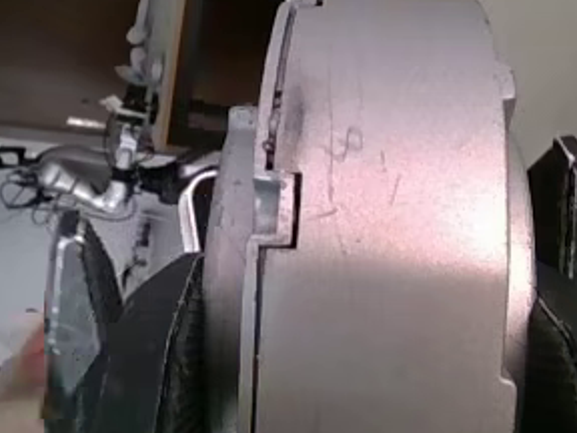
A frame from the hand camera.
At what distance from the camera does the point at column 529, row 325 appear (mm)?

About 84 mm.

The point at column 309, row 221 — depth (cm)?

It's about 8 cm away.

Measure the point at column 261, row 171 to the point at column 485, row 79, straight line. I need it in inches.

About 1 in apart.

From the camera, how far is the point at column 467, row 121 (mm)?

The point at column 467, row 121 sits about 87 mm away.

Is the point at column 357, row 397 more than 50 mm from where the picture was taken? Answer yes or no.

Yes

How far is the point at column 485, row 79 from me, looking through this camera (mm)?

Roughly 91 mm.

